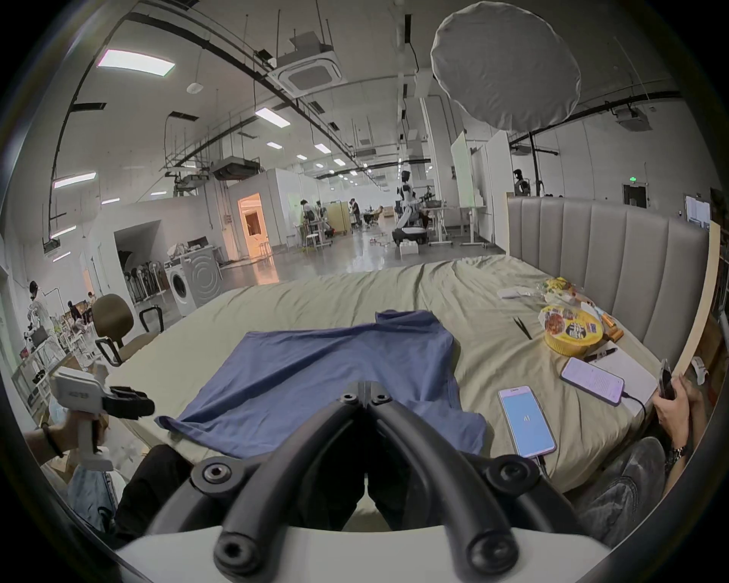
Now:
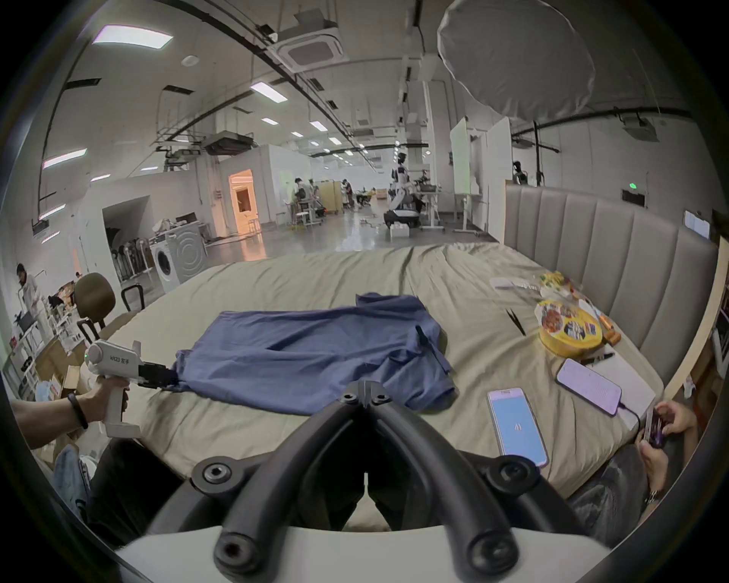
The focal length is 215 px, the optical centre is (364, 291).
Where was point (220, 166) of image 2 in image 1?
[229, 191]
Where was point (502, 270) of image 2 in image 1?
[508, 281]
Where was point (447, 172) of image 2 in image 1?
[451, 186]
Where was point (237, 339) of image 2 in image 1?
[267, 357]
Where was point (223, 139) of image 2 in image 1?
[230, 164]
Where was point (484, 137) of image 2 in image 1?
[484, 149]
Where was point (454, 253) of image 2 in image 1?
[463, 268]
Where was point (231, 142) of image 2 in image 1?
[238, 167]
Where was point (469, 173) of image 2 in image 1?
[472, 186]
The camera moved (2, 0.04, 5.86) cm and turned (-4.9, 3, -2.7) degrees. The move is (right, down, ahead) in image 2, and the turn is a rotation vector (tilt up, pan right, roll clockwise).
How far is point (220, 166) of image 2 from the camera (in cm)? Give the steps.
Same point in image 1: (229, 191)
Lens distortion: too large to triangulate
Depth ≈ 590.9 cm
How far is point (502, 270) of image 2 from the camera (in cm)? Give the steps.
Same point in image 1: (508, 281)
Lens distortion: too large to triangulate
Depth ≈ 72.9 cm
